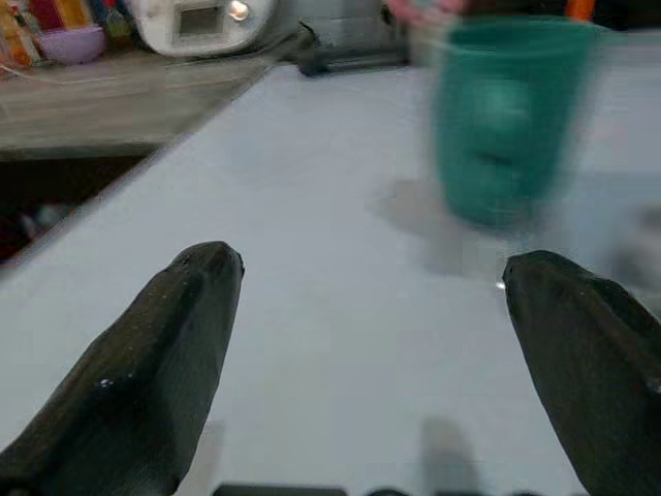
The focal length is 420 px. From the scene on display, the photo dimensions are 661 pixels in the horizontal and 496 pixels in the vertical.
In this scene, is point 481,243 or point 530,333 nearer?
point 530,333

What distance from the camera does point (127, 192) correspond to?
0.341 meters

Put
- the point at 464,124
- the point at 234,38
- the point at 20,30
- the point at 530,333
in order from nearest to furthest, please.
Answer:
1. the point at 530,333
2. the point at 464,124
3. the point at 234,38
4. the point at 20,30

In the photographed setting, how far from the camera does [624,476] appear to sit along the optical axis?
63 mm

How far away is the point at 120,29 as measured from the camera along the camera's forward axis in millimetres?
1001

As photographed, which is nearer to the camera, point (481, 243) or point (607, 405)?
point (607, 405)

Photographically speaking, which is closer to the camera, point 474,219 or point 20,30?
point 474,219

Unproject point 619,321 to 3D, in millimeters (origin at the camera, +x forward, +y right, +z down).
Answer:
(67, 47, 13)

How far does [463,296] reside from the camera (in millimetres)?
205

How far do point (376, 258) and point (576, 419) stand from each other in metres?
0.165

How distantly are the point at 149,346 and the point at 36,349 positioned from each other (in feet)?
0.588

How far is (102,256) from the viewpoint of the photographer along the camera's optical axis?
262 millimetres

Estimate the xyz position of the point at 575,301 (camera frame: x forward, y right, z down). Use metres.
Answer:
(0.074, 0.044, 0.011)

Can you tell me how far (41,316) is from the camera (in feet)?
0.712

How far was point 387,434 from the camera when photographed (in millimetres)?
150

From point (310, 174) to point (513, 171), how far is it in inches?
6.75

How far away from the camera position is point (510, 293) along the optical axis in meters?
0.101

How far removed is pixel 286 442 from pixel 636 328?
120 mm

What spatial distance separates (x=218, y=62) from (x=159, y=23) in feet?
0.436

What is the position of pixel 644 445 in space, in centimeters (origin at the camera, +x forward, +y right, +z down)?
(5.9, 4.4, 2.9)

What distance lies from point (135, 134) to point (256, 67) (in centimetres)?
33.8

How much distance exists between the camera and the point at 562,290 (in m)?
0.078

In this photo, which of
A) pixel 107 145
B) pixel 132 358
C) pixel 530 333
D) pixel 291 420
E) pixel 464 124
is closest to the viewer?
pixel 132 358
